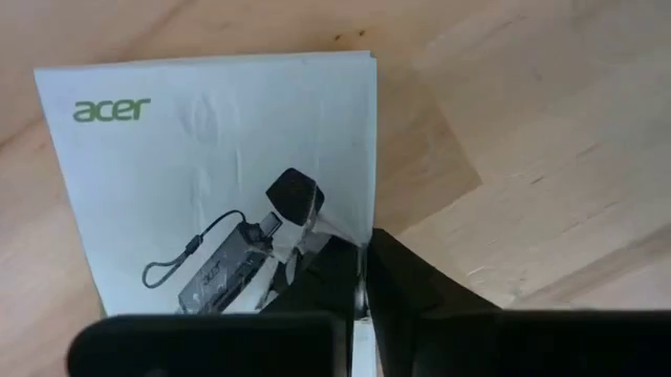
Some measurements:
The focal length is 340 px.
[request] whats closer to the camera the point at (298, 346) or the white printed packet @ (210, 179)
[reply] The point at (298, 346) is closer.
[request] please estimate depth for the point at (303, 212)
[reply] Estimated at 97 millimeters.
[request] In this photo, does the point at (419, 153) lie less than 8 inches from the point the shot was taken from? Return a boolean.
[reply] True
